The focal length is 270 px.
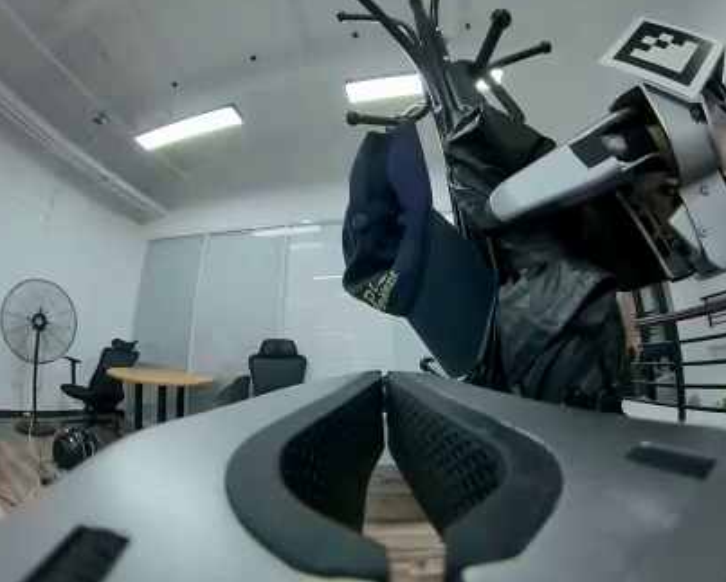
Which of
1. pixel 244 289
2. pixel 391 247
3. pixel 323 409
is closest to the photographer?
pixel 323 409

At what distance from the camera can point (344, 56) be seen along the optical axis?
2129 millimetres

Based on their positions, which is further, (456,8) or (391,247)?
(456,8)

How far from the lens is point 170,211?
338.9 centimetres

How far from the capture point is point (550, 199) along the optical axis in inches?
4.82

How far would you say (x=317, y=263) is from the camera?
287.2 cm

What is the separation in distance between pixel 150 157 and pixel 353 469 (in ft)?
15.101

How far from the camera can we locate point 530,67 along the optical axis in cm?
202.1

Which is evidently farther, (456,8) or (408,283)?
(456,8)

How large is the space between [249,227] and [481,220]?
3.322m

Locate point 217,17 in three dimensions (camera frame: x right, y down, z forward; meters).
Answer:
(-1.480, -2.488, 1.628)

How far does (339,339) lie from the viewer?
8.827 feet

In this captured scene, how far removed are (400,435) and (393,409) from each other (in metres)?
0.010

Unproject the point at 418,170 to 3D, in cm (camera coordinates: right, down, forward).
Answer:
(5.1, -11.1, 23.1)

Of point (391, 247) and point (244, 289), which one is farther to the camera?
point (244, 289)

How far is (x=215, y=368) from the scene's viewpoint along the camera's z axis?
2847mm

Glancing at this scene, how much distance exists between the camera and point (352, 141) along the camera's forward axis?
297.6 cm

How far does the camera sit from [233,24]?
172.9 centimetres

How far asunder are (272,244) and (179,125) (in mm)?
1557

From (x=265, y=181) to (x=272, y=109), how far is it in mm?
904

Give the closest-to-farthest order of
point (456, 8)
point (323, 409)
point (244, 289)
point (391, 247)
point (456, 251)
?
1. point (323, 409)
2. point (456, 251)
3. point (391, 247)
4. point (456, 8)
5. point (244, 289)

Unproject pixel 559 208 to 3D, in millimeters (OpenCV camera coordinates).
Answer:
(110, -43, 126)

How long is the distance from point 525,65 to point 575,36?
2.217 feet
